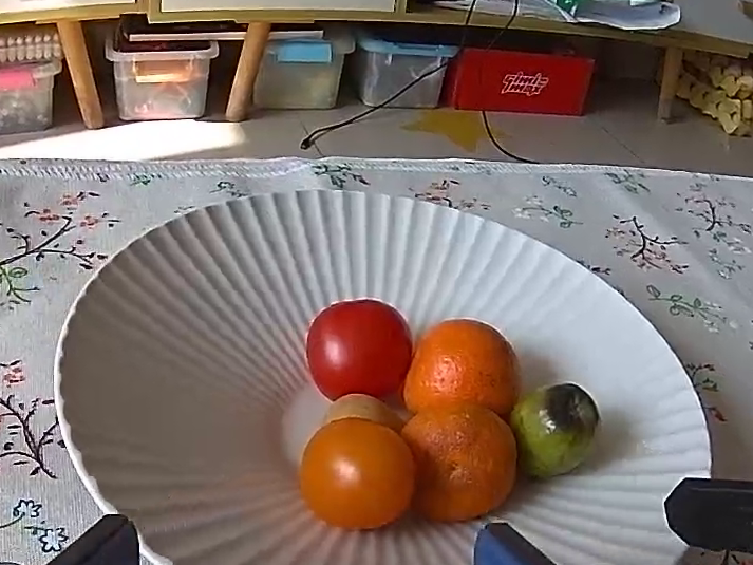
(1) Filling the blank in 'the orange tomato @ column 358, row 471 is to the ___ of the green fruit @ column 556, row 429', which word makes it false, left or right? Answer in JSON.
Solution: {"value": "right"}
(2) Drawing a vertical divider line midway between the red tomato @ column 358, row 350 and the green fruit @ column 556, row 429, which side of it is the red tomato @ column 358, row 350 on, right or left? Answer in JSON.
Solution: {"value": "left"}
